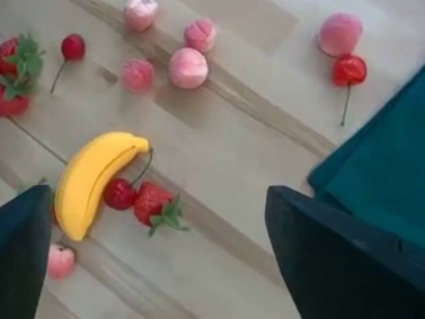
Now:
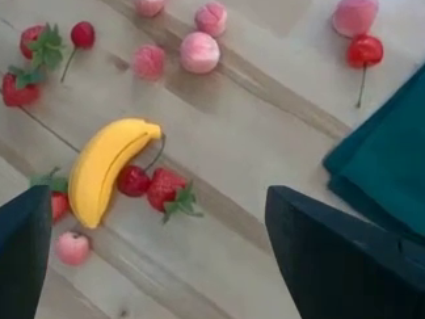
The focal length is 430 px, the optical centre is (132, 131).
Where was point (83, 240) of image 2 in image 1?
[68, 253]
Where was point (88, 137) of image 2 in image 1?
[76, 149]
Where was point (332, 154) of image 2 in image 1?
[317, 170]
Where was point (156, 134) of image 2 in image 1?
[144, 148]
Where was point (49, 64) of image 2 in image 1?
[38, 76]
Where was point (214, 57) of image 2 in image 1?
[202, 73]
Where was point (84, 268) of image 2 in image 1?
[69, 281]
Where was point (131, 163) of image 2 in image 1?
[118, 176]
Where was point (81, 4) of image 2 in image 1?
[72, 17]
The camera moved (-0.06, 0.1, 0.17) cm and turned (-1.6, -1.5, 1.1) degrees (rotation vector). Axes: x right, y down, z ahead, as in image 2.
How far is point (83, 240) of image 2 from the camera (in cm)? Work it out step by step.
Match in image 1: (68, 253)
Lens distortion: small
Without the rotation = (68, 253) rotated by (1.6, 1.5, -1.1) degrees = (82, 241)
Disparity in x = 82 − 83 = -1 px, too small to triangulate
Depth ≈ 33.6 cm
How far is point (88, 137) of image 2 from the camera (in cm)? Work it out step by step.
Match in image 1: (76, 149)
Lens distortion: small
Without the rotation = (76, 149) rotated by (1.6, 1.5, -1.1) degrees = (88, 138)
Disparity in y = 138 − 137 = 1 px, too small to triangulate
Depth ≈ 36.6 cm
